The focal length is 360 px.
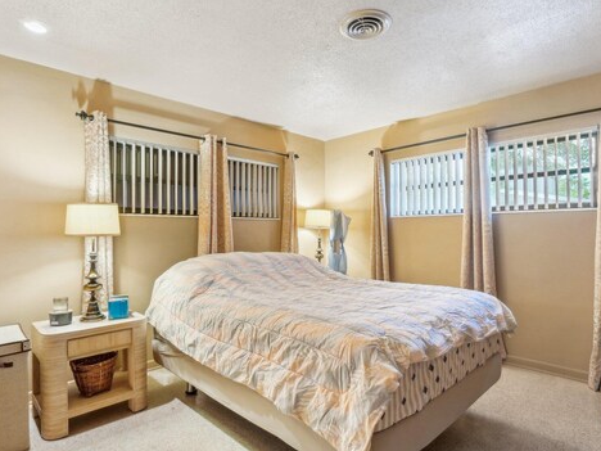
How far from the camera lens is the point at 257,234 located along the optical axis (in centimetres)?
412

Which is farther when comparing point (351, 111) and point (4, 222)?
point (351, 111)

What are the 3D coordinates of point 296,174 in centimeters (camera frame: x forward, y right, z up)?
(453, -6, 65)

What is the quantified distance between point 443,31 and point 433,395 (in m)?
2.16

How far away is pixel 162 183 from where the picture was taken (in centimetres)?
336

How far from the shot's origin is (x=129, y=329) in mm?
2485

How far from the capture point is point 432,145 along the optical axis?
392 cm

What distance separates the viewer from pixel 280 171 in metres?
4.37

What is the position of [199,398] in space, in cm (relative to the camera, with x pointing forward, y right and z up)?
(265, -75, -130)

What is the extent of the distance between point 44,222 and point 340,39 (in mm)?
2558

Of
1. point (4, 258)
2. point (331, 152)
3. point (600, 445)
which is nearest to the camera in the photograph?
point (600, 445)

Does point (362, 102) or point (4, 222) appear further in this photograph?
point (362, 102)

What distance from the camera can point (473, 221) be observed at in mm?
3469

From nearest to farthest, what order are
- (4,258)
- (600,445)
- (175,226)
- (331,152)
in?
(600,445) → (4,258) → (175,226) → (331,152)

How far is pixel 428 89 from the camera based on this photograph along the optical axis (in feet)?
10.6

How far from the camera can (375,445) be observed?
140cm

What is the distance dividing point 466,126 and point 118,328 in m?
3.61

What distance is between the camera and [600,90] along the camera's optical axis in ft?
9.55

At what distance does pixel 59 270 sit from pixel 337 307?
222 centimetres

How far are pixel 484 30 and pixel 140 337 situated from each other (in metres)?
3.08

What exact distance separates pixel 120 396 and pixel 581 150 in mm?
4104

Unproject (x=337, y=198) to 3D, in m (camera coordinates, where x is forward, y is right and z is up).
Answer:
(4.84, 0.50, 0.37)

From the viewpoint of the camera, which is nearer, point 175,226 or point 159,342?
point 159,342
